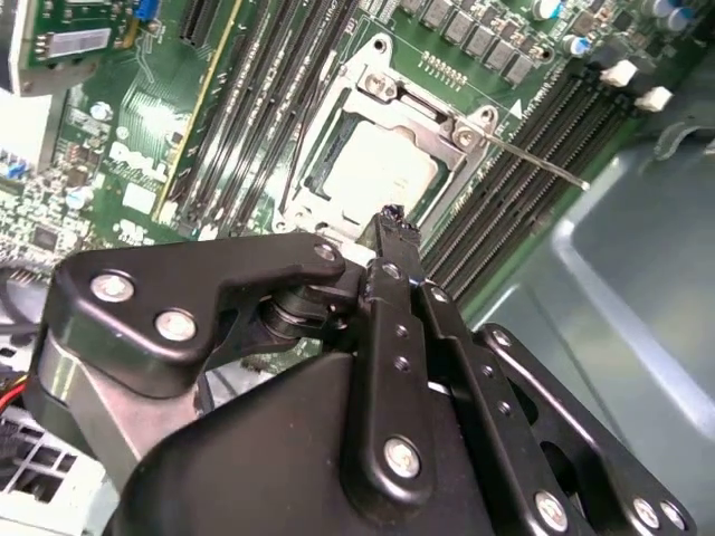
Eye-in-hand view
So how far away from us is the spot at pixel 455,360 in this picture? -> 3.8 in
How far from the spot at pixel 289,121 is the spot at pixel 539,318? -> 5.7 in
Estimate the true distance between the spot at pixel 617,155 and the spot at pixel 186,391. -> 8.4 in
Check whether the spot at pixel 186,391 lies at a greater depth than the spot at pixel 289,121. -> No
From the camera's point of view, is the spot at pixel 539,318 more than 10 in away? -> No
